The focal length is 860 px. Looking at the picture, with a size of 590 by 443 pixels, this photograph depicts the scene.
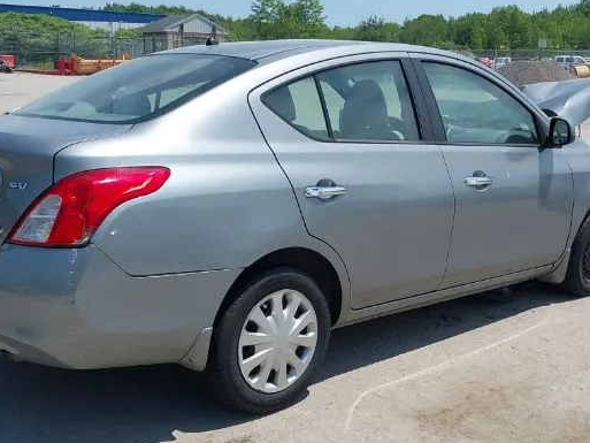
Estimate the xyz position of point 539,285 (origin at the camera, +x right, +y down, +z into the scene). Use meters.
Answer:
(1.75, 0.46, 6.21)

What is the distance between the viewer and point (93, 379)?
432cm

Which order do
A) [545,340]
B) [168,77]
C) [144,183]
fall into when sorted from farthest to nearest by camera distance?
[545,340] → [168,77] → [144,183]

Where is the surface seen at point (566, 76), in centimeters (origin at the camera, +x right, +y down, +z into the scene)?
(1041, -555, 3347)

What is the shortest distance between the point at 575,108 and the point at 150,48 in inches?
1806

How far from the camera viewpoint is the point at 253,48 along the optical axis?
14.4 feet

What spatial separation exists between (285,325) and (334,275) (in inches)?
15.4

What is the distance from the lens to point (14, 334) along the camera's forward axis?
3.37 m

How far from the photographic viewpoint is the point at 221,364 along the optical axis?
12.1 feet

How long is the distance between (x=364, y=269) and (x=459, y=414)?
813mm

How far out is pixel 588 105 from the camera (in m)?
7.69

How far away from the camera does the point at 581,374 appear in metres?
4.55

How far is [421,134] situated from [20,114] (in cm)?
205

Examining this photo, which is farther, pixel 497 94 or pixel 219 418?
pixel 497 94

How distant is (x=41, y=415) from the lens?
3874 mm

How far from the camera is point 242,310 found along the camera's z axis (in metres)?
3.70

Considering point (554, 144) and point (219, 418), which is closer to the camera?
point (219, 418)

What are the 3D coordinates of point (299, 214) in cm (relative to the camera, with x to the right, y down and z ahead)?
(2, -3, 387)

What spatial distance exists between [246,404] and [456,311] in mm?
2183

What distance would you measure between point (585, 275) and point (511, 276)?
97 cm

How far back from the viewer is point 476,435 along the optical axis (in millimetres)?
3812

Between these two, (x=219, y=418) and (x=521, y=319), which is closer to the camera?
(x=219, y=418)

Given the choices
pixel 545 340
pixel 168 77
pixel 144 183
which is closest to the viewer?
pixel 144 183
